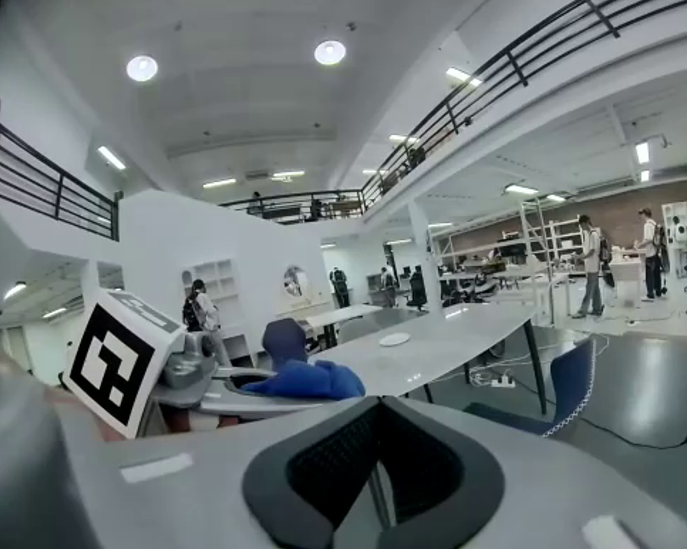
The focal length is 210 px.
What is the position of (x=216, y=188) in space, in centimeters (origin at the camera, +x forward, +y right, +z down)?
(534.1, -338.8, -229.5)

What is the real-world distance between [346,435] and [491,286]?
11.675 ft

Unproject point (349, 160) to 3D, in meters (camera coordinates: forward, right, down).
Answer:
(5.314, 0.076, -2.963)

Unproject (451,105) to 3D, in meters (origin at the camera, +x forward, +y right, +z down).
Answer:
(2.763, 1.610, -2.811)

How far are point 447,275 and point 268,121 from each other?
4893 millimetres

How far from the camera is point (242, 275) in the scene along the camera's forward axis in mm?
3668

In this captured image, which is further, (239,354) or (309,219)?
(309,219)

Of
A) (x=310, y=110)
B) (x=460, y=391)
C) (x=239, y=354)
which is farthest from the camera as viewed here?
(x=310, y=110)

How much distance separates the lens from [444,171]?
300.1cm

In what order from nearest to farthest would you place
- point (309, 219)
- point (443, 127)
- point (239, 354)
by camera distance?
1. point (443, 127)
2. point (239, 354)
3. point (309, 219)

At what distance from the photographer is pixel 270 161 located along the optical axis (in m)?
5.321

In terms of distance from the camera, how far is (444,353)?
2.261ft

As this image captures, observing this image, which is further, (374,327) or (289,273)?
(289,273)

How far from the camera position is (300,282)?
13.243ft

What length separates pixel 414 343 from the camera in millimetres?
865

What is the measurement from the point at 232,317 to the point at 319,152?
14.913 feet

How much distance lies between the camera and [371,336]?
1.139 m

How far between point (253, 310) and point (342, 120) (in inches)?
178.21

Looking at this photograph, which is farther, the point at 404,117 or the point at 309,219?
the point at 309,219

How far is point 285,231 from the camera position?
412.2 cm

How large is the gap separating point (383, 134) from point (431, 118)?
159.5 centimetres

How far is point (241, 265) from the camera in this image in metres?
3.683

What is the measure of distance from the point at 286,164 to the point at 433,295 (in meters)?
4.975
